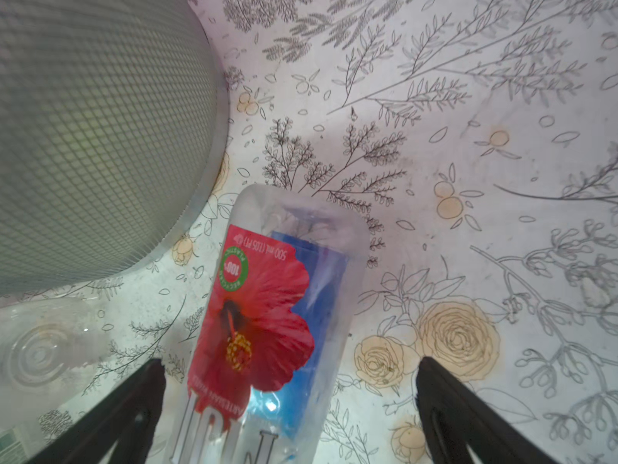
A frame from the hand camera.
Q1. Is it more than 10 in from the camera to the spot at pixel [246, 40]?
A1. No

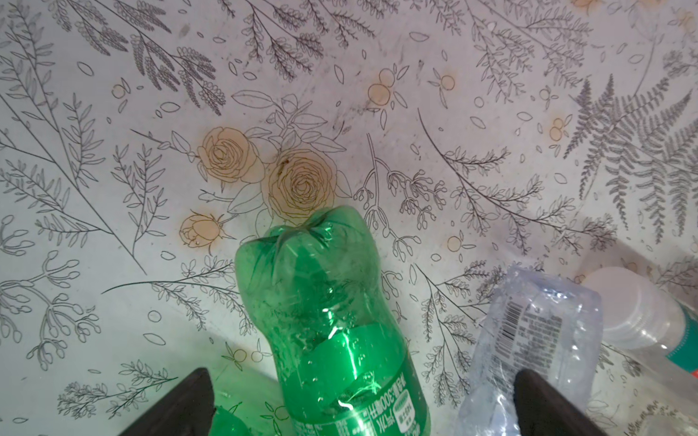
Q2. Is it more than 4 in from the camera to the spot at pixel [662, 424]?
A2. Yes

